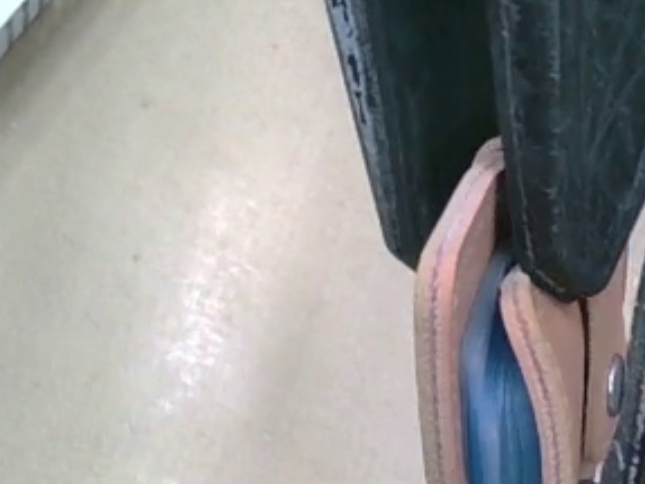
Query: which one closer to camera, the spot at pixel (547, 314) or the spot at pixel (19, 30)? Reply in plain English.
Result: The spot at pixel (547, 314) is nearer.
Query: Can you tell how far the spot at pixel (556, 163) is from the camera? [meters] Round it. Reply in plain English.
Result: 0.10m from the camera.
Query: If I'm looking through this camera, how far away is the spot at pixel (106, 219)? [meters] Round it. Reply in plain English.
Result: Approximately 0.37m.
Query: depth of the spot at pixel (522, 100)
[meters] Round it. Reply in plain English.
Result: 0.10m from the camera.
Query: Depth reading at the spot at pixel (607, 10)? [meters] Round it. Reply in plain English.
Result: Roughly 0.10m from the viewpoint.
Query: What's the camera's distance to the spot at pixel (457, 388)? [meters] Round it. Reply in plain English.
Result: Approximately 0.09m.
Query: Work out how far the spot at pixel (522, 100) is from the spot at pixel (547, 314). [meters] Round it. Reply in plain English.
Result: Around 0.02m.
